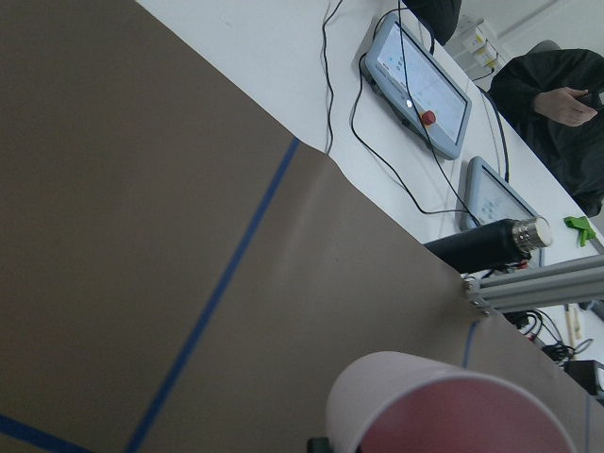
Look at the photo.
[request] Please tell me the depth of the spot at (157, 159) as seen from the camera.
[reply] 0.408 metres
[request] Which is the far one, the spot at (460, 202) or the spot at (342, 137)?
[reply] the spot at (460, 202)
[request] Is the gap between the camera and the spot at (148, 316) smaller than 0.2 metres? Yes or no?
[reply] no
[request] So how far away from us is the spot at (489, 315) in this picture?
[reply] 0.660 metres
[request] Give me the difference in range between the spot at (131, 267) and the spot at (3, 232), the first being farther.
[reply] 0.063 metres
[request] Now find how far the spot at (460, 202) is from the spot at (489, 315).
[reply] 0.369 metres
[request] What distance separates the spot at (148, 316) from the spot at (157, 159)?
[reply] 0.144 metres
